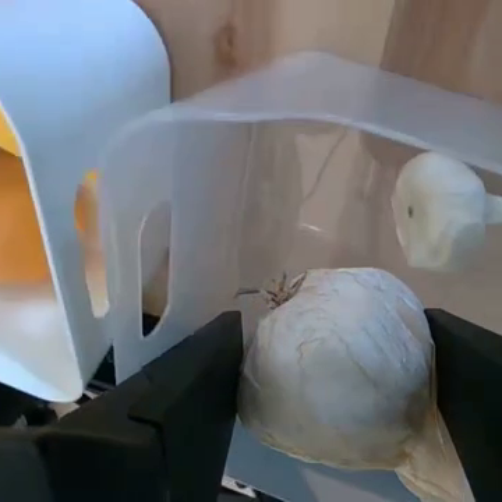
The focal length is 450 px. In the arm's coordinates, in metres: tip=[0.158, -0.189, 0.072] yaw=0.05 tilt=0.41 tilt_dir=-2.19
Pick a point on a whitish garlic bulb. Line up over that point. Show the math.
Whitish garlic bulb: at (339, 366)
Spot straight below the gripper: (328, 334)
Offset right in the picture ~ 0.005 m
Offset up in the picture ~ 0.013 m, after correcting for the viewing angle (in raw pixels, the point is below the landing spot)
Picture right, in the arm's axes = (cos(yaw), sin(yaw)) = (cos(0.05), sin(0.05)) = (0.999, 0.050)
Picture up, in the arm's axes = (-sin(yaw), cos(yaw)) = (-0.050, 0.999)
Move = offset right * picture right + offset up * picture up = 0.005 * (0.999, 0.050) + 0.013 * (-0.050, 0.999) = (0.004, 0.013) m
New position = tip + move = (0.158, -0.189) + (0.004, 0.013) = (0.162, -0.176) m
Distance to move = sqrt(0.004**2 + 0.013**2) = 0.014 m
Lined up to begin with (within 0.02 m)? 0.014 < 0.02, so yes
